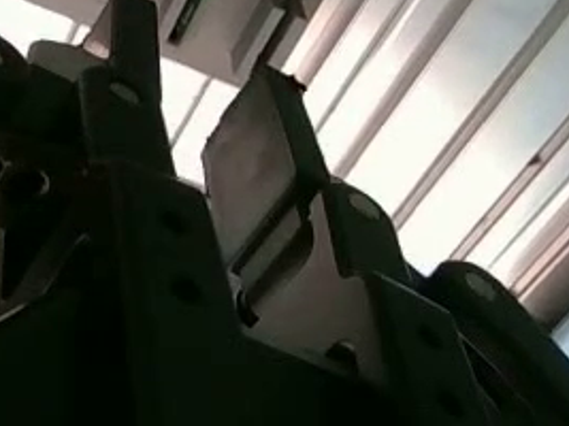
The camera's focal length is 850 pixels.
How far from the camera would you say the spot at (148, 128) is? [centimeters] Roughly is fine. 11 centimeters.
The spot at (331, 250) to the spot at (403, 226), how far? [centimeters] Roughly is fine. Just about 32 centimeters.
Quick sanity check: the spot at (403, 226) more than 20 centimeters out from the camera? yes
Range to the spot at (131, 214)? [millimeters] Depth: 89 millimeters.
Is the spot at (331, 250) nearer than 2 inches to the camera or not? no
